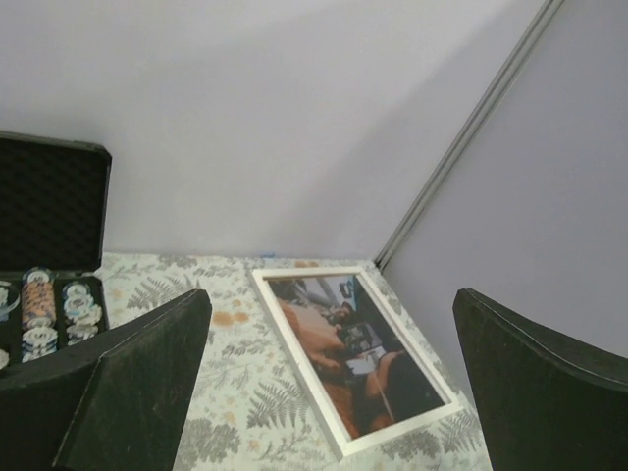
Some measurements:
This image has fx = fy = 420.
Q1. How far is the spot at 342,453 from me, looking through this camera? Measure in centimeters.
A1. 69.1

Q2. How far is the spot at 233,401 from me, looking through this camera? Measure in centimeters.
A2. 69.7

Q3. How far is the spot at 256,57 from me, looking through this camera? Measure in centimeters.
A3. 70.6

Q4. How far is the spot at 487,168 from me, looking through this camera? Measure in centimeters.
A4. 98.7

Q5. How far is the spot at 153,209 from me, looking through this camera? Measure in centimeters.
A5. 82.1

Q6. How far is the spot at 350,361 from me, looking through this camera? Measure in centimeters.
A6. 86.9

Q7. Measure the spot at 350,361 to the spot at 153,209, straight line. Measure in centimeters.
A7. 49.4

